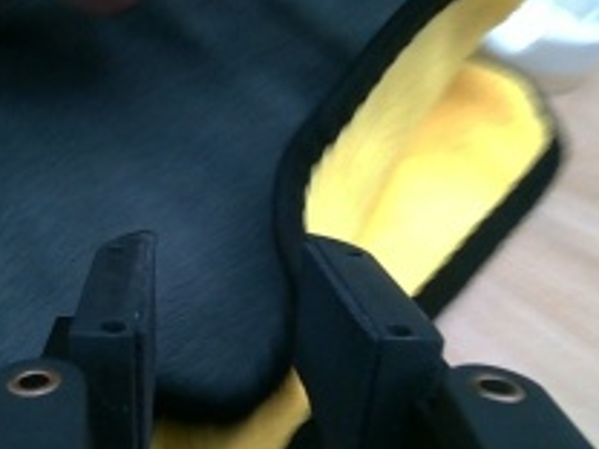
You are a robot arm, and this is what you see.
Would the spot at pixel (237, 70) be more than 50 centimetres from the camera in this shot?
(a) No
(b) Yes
a
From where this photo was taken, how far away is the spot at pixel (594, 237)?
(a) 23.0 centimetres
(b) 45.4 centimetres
a
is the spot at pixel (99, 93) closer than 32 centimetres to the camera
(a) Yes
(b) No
a
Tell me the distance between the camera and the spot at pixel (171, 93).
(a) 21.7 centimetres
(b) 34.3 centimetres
a
